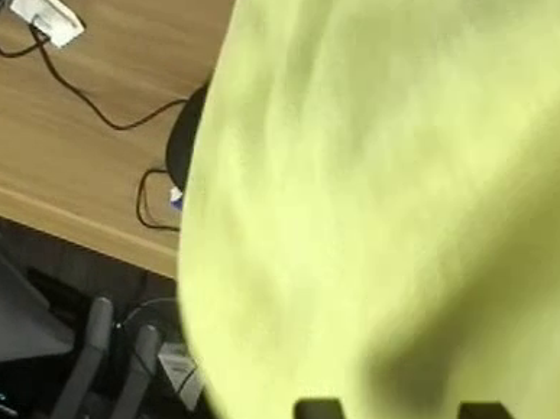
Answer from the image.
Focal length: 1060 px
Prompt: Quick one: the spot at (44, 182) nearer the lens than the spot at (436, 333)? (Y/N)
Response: N

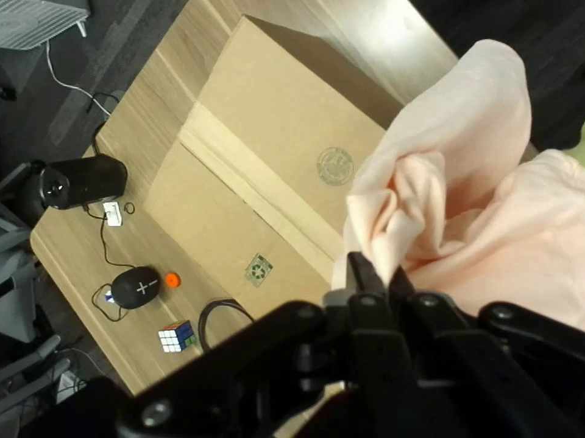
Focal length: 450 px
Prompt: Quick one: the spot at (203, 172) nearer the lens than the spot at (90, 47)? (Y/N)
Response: Y

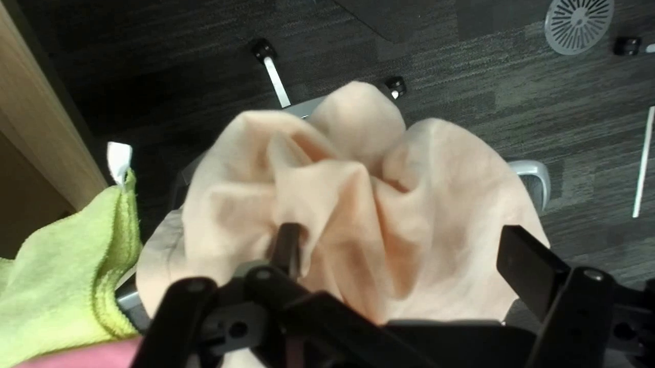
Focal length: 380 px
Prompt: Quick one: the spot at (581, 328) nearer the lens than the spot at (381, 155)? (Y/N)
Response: Y

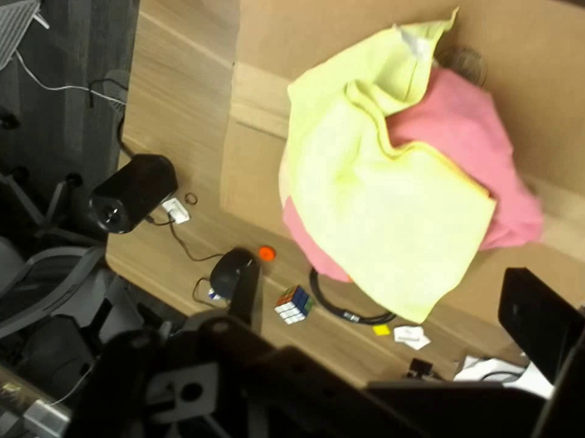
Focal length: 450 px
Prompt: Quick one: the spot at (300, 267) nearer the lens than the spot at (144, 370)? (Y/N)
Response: N

